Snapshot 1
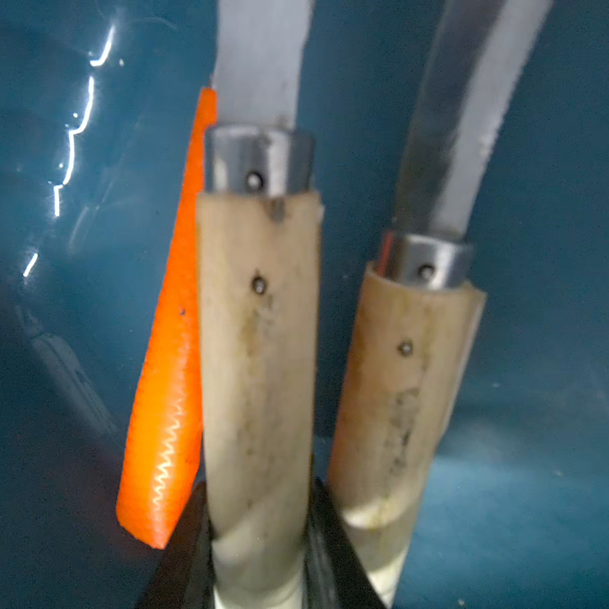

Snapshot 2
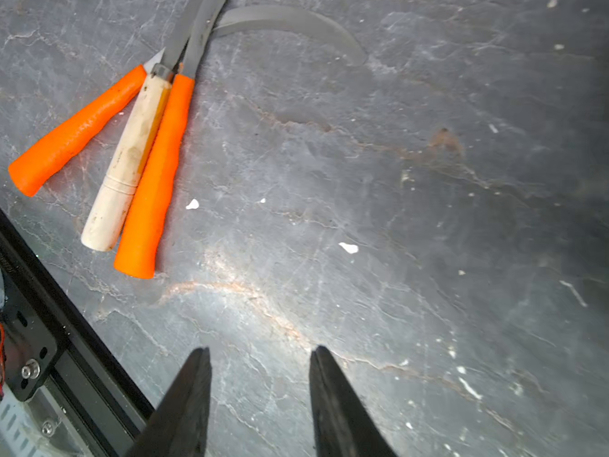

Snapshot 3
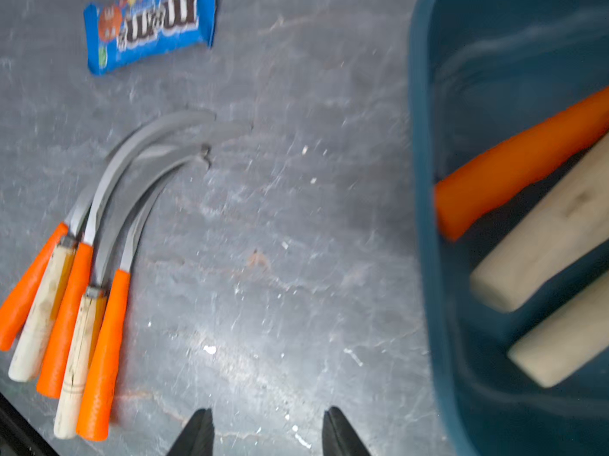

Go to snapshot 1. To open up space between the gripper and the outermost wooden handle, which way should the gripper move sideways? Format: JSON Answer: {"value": "left"}
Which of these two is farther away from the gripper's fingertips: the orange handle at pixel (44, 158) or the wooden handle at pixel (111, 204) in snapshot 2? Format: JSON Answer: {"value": "orange handle"}
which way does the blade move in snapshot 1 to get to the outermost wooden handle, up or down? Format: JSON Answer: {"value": "down"}
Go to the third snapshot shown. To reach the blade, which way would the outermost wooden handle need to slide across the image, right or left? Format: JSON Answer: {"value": "right"}
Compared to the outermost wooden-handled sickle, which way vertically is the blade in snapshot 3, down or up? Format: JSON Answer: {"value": "up"}
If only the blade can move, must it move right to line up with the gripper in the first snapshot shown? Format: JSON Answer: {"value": false}
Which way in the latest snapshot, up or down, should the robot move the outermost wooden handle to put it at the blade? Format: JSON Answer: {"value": "up"}
